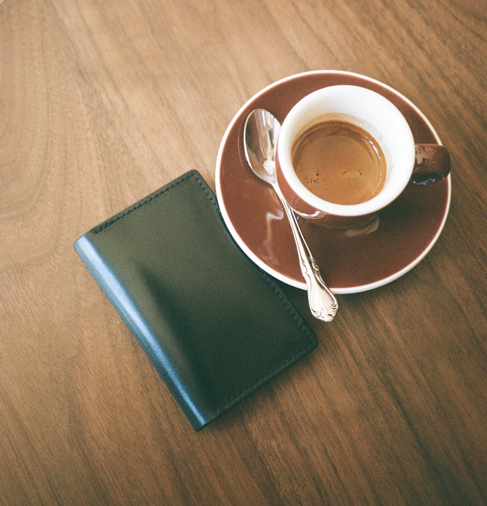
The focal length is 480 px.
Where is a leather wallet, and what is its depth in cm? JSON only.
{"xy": [195, 298], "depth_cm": 24.4}
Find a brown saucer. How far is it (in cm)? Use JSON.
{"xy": [327, 244], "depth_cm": 24.2}
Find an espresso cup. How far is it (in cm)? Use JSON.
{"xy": [379, 129], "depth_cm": 22.9}
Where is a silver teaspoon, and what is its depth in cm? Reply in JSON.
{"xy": [268, 172], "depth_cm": 24.6}
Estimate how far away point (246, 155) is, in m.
0.244
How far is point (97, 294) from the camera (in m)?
0.260
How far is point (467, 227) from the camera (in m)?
0.263
